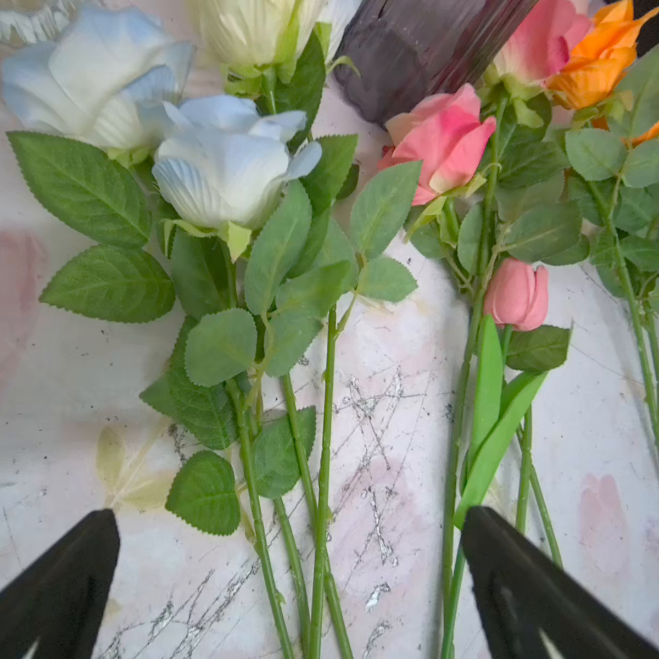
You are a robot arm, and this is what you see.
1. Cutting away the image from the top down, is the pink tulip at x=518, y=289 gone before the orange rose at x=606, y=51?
no
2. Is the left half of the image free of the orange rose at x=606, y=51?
yes
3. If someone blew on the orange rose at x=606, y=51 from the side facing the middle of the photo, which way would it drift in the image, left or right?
right
